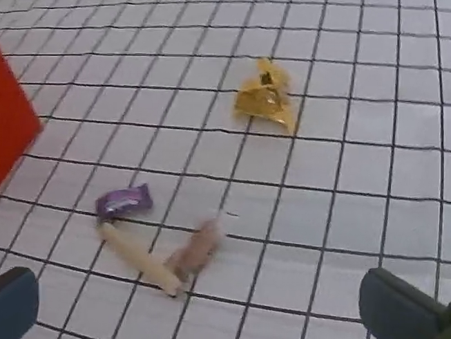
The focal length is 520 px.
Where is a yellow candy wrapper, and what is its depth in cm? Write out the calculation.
Pixel: (264, 97)
Opposite edges: (264, 118), (283, 68)
Size in pixels = √((283 - 264)² + (118 - 68)²) = 53 px
Physical size ≈ 4.1 cm
Distance = focal length · physical size / size in pixels = 520 · 4.1 / 53 = 40.2 cm
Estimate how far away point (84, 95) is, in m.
0.469
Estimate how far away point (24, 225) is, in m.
0.379
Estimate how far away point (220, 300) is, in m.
0.306
